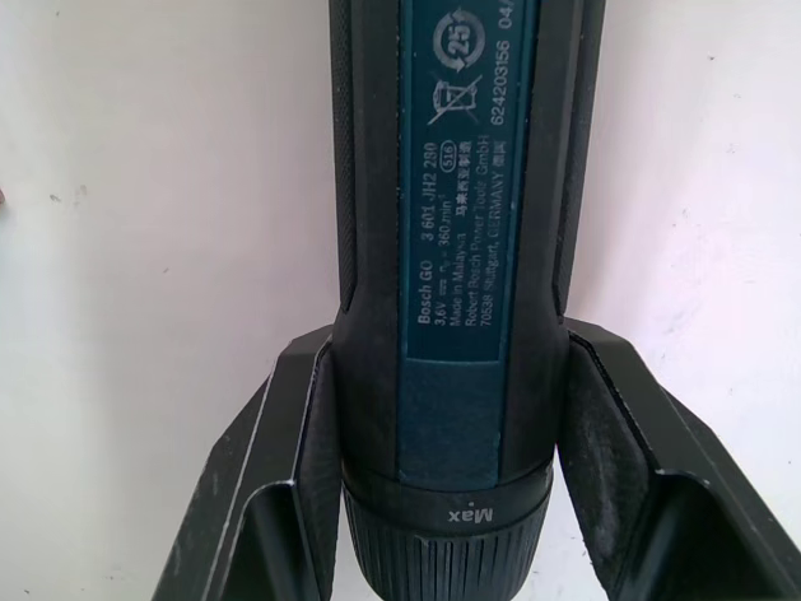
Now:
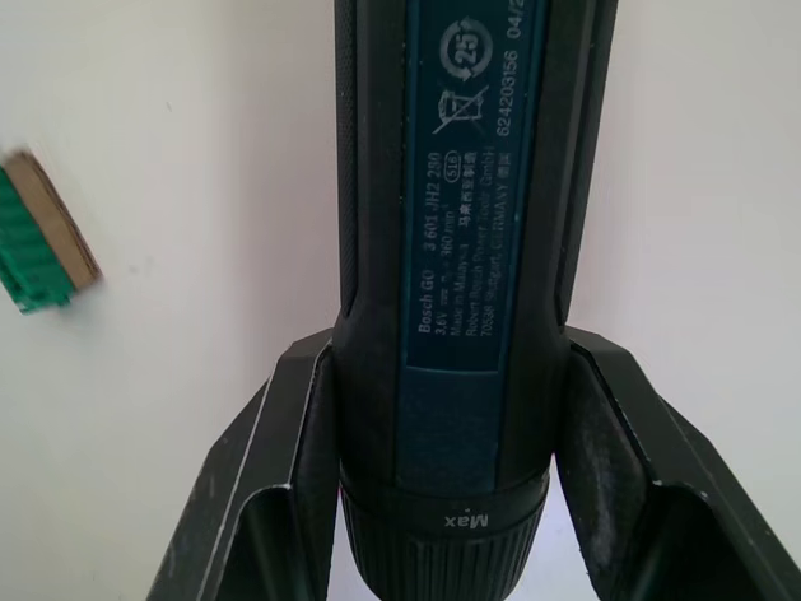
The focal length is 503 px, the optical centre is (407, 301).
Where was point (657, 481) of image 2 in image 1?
on the gripper
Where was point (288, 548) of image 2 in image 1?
on the gripper
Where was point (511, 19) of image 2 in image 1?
on the gripper
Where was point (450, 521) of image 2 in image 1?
moved
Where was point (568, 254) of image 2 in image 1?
on the gripper
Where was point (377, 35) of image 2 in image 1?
on the gripper
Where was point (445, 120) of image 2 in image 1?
moved
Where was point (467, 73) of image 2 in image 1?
moved
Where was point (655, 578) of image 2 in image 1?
on the gripper
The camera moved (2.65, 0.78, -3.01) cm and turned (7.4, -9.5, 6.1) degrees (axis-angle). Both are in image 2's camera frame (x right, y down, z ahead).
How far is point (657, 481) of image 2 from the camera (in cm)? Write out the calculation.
Match in image 1: it moves with the camera, so can't triangulate
Estimated depth ≈ 5.7 cm
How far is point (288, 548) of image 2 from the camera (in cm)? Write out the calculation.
Match in image 1: it moves with the camera, so can't triangulate
Estimated depth ≈ 6.2 cm
